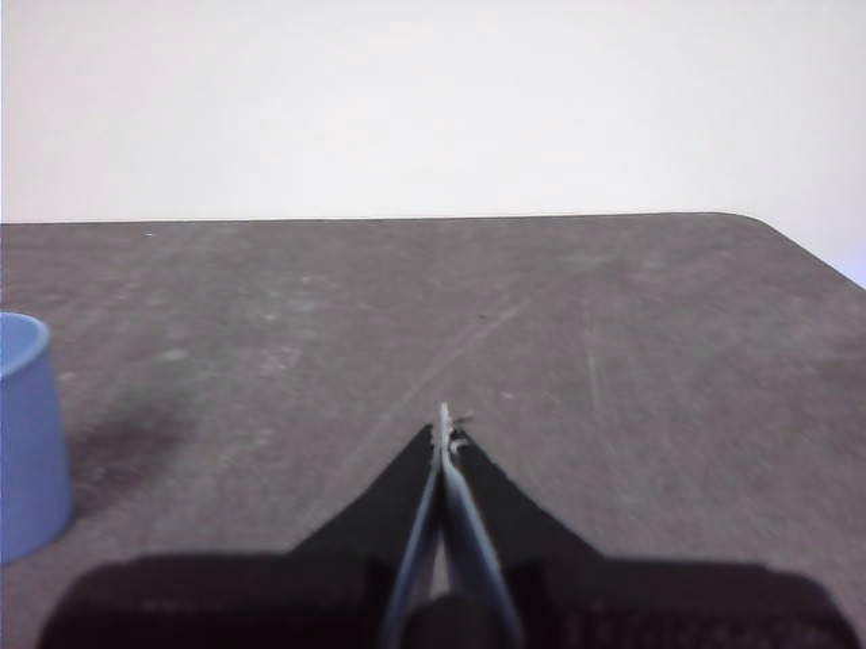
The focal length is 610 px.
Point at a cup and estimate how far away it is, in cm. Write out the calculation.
Location: (34, 465)
Endpoints: (36, 319), (36, 549)
Apparent span = 549 - 319 = 230 px
Actual span ≈ 11.4 cm
Distance = focal length * actual span / apparent span = 610 * 11.4 / 230 = 30.2 cm
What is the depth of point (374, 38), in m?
0.684
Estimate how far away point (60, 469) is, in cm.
30.7
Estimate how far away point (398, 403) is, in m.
0.420
